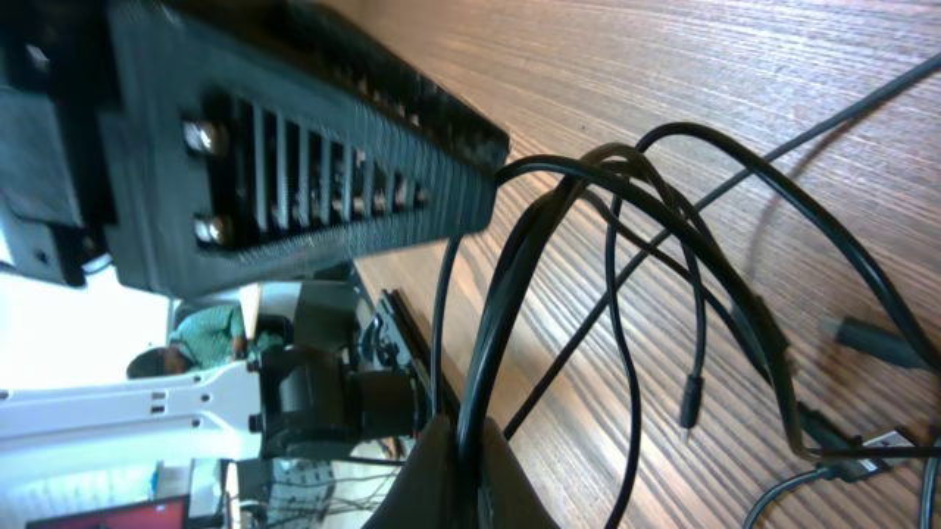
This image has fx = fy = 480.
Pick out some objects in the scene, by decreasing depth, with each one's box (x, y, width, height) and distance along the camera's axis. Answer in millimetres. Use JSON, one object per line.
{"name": "green cloth", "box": [168, 304, 114, 66], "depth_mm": 2411}
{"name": "black cable connector", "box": [679, 375, 25, 67], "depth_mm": 240}
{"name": "black cable connector", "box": [834, 317, 100, 53], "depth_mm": 177}

